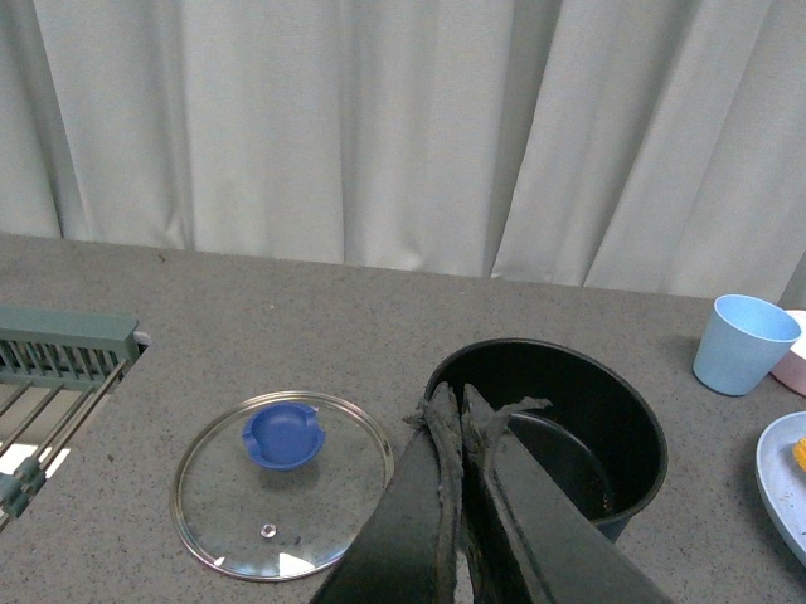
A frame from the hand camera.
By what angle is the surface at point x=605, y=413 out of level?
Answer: approximately 85 deg
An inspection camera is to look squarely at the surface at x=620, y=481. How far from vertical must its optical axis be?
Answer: approximately 85 deg
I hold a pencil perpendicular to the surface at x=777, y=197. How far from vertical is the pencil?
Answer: approximately 90 deg
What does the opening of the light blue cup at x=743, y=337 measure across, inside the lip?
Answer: approximately 70 mm
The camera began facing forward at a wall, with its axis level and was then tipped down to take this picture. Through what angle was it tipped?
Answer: approximately 34 deg
